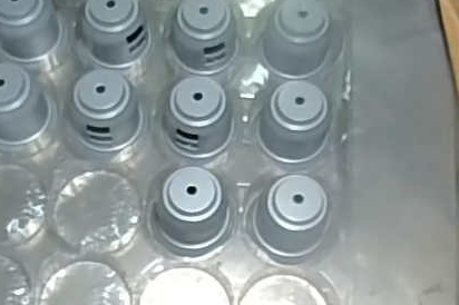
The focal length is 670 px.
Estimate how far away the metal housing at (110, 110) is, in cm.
74.9
